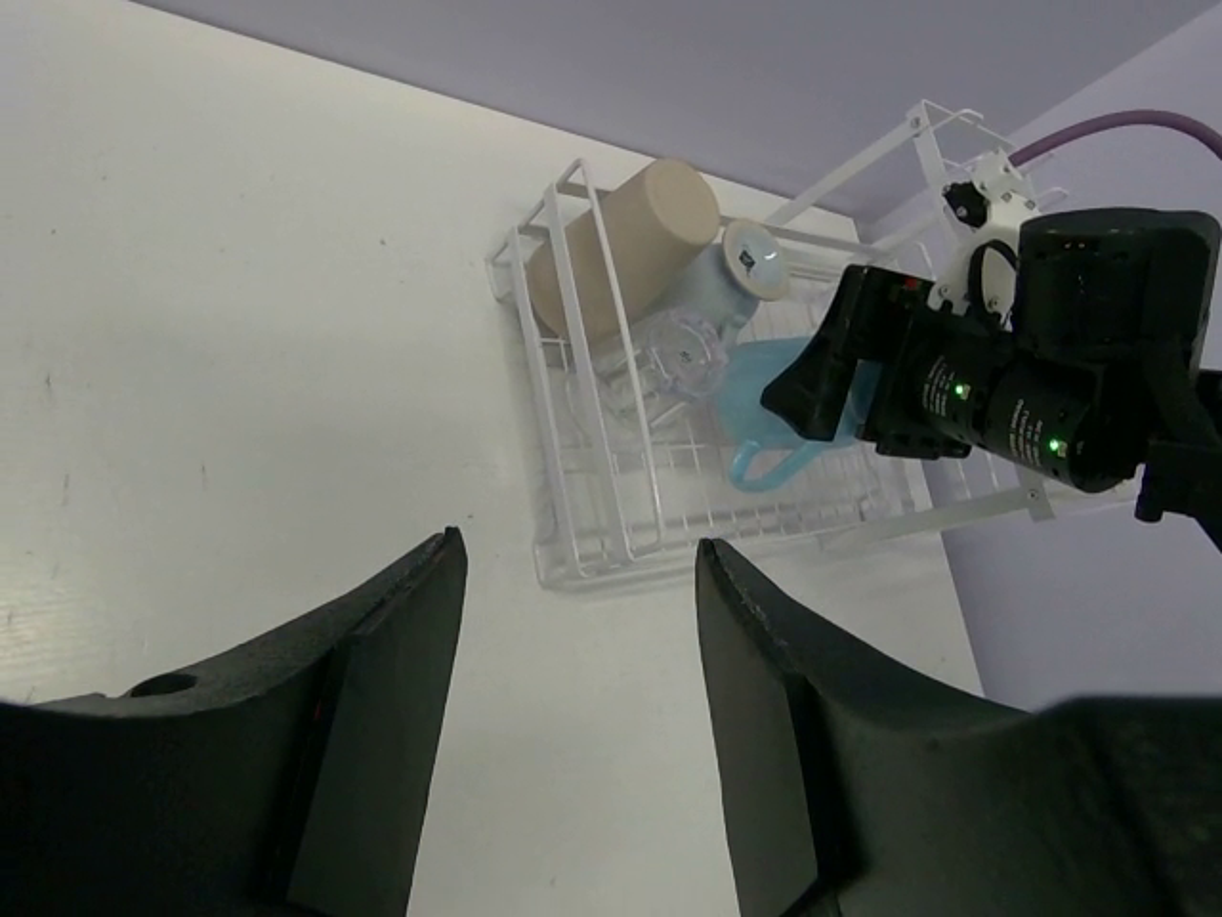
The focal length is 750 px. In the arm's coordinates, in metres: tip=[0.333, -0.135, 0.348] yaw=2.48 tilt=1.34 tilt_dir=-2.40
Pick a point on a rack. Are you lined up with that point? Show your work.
Rack: pixel (613, 501)
Where the gripper would land if lowered straight down: (246, 690)
Error right in the image ≈ 0.172 m
Error up in the image ≈ 0.116 m
Image right, in the arm's axes = (cos(yaw), sin(yaw)) = (cos(2.48), sin(2.48)) = (-0.789, 0.614)
Image up, in the arm's axes = (-sin(yaw), cos(yaw)) = (-0.614, -0.789)
Move = error right * image right + error up * image up = 0.172 * (-0.789, 0.614) + 0.116 * (-0.614, -0.789) = (-0.207, 0.014) m
Target = tip + move = (0.333, -0.135) + (-0.207, 0.014) = (0.126, -0.121) m
Distance to move = sqrt((-0.207)^2 + 0.014^2) = 0.207 m
Lined up (within 0.02 m)? 0.207 >= 0.02, so no
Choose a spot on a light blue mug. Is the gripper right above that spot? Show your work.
Light blue mug: pixel (757, 362)
Where the gripper would land if lowered straight down: (246, 690)
Error right in the image ≈ 0.274 m
Error up in the image ≈ 0.236 m
Image right, in the arm's axes = (cos(yaw), sin(yaw)) = (cos(2.48), sin(2.48)) = (-0.789, 0.614)
Image up, in the arm's axes = (-sin(yaw), cos(yaw)) = (-0.614, -0.789)
Move = error right * image right + error up * image up = 0.274 * (-0.789, 0.614) + 0.236 * (-0.614, -0.789) = (-0.361, -0.018) m
Target = tip + move = (0.333, -0.135) + (-0.361, -0.018) = (-0.028, -0.153) m
Distance to move = sqrt((-0.361)^2 + (-0.018)^2) = 0.361 m
Lined up (within 0.02 m)? 0.361 >= 0.02, so no
